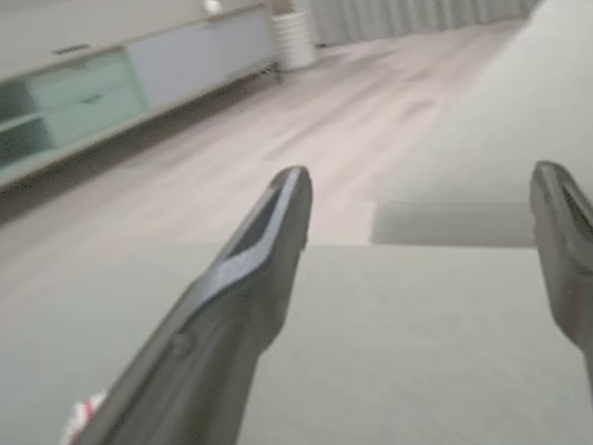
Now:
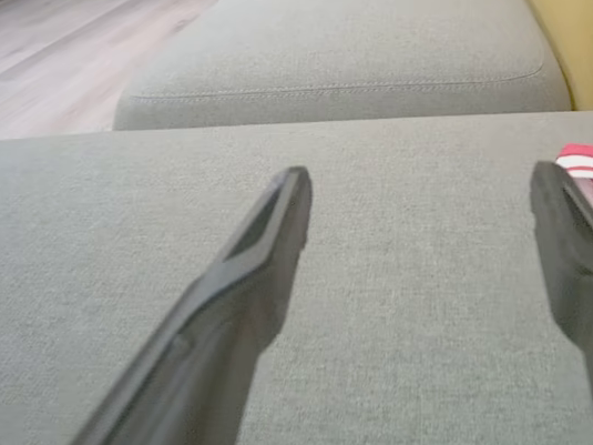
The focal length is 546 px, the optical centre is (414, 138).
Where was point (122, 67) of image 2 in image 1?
[363, 149]
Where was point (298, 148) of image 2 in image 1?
out of view
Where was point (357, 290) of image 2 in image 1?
out of view
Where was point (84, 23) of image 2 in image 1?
[332, 108]
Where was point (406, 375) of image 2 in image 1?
out of view
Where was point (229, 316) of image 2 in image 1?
on the gripper
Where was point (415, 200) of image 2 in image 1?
out of view
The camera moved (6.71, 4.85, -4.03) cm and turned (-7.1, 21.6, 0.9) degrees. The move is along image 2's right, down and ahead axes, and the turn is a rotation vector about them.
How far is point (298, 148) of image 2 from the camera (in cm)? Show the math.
Match in image 1: out of view, so can't triangulate
Depth by eye ≈ 41.0 cm
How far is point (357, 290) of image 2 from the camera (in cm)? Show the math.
Match in image 1: out of view, so can't triangulate
Depth by eye ≈ 26.6 cm
